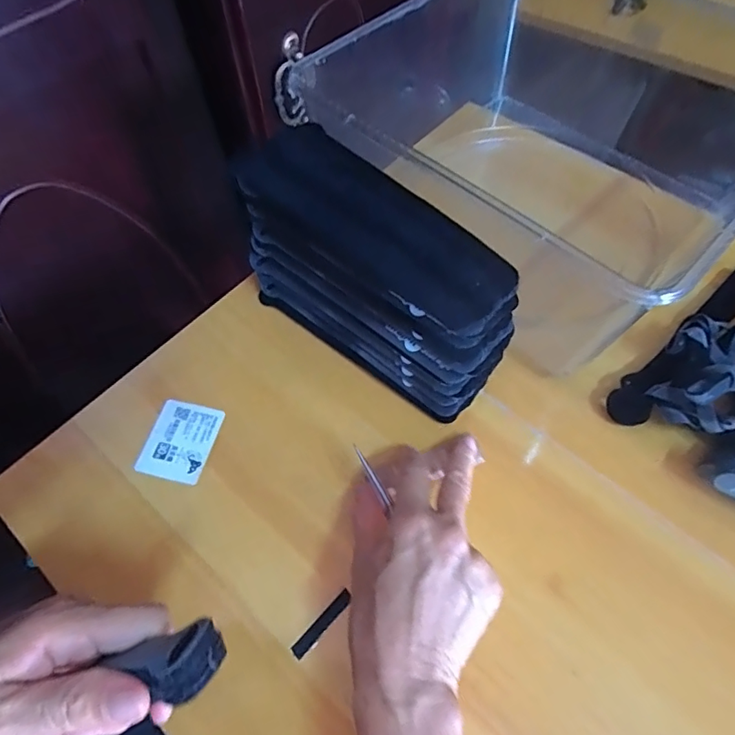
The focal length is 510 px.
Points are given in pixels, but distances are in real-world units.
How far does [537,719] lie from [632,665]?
0.217 feet

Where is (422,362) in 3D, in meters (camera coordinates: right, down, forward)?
(0.039, -0.003, 0.358)

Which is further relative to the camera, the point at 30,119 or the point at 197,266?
the point at 197,266

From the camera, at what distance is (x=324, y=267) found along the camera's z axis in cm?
37.2

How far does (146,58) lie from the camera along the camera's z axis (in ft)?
1.35

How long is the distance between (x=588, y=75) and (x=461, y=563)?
3.095ft

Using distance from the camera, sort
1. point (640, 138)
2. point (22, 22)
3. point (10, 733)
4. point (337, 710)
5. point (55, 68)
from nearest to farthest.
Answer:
point (10, 733), point (337, 710), point (22, 22), point (55, 68), point (640, 138)

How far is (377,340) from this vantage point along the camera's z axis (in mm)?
381

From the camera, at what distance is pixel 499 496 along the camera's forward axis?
0.35 m

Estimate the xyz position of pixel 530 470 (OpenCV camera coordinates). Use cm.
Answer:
(11.7, 7.4, 36.4)

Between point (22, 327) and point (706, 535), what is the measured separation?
22.59 inches

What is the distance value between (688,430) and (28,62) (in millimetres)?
541

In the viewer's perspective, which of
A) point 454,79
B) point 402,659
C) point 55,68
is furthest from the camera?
point 454,79

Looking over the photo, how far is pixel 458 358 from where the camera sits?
0.33 m

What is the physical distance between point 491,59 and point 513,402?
372 millimetres

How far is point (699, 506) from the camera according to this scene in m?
0.34

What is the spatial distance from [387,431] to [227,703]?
19.7cm

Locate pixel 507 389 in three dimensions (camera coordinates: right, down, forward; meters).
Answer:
(0.109, 0.017, 0.394)

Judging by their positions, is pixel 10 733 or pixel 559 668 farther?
pixel 559 668

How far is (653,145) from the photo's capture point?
3.301 ft

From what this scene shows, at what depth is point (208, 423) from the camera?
388 millimetres

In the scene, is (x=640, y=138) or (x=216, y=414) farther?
(x=640, y=138)

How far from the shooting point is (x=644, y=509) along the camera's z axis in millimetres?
349
